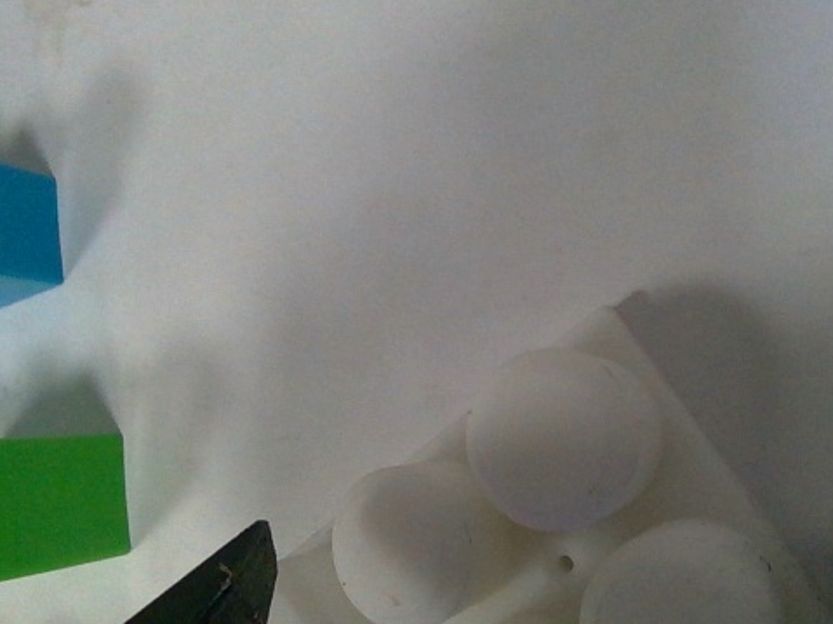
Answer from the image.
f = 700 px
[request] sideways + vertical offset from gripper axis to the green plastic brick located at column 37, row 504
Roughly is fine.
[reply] left by 13 cm, then down by 5 cm
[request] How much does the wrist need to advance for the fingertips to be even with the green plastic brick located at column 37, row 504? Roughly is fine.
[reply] 6 cm
